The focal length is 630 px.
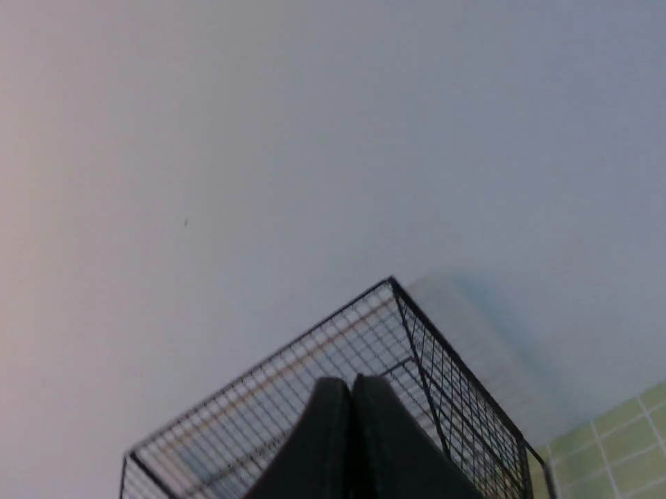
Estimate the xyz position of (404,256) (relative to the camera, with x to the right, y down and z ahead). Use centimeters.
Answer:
(6.7, 0.6, 58.9)

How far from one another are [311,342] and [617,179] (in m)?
0.324

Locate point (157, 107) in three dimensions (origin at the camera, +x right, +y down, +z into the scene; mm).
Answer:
(-153, -123, 551)

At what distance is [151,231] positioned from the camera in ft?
1.953

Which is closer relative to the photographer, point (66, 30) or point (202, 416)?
point (66, 30)

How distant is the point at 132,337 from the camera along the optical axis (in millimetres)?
643

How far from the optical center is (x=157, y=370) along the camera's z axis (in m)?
0.657

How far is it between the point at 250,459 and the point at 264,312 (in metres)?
0.187

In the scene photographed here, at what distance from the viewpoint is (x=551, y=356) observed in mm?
616

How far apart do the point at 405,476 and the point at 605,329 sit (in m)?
0.580

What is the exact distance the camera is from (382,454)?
3.36 inches

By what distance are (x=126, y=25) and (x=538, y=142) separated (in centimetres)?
36.0

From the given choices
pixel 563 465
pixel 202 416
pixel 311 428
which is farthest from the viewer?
pixel 202 416

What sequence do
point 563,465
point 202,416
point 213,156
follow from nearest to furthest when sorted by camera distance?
point 213,156, point 563,465, point 202,416

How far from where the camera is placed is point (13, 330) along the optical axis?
649mm

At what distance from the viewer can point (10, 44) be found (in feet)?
1.774

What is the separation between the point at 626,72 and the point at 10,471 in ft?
2.501

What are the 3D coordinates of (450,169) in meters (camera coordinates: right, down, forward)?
(0.103, -0.070, 0.554)

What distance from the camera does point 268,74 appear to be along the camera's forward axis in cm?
53.4

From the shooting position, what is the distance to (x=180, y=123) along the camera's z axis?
0.554 metres

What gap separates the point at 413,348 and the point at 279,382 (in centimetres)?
17.4
